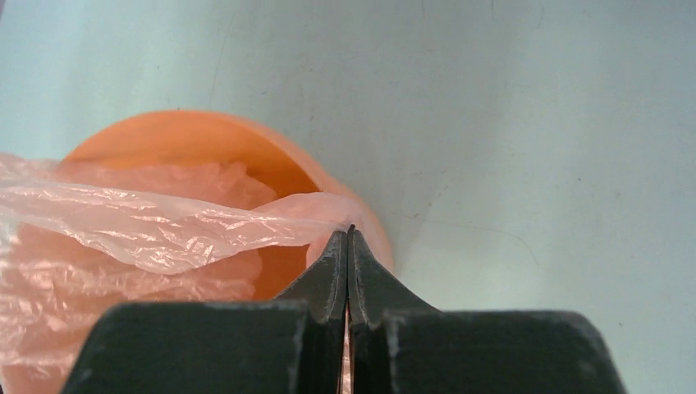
- Taking depth into account, what's the distance between the bin near (206, 136) and the point at (519, 294)? In inches, please.
- They're about 13.5 inches apart.
- What depth does the camera see the point at (519, 294) at? In inches, please.
- It's 14.8 inches away.
- Depth estimate for the bin near (206, 136), please. In inches, please.
- Close to 9.2 inches.
- Say the depth of the point at (240, 368). In inches, please.
- I'd estimate 1.2 inches.
- Can you tell me whether the point at (320, 264) or the point at (100, 171) is closer to the camera?
- The point at (320, 264) is closer to the camera.
- Please report the distance between the lens and the point at (7, 258). In inches, please.
- Close to 8.4 inches.
- From where this photo was taken, how far away is the point at (135, 144)? In inches, please.
- Looks like 8.8 inches.
- Now find how far the point at (100, 171) is from the point at (320, 264). In inches, please.
- It's about 7.9 inches.
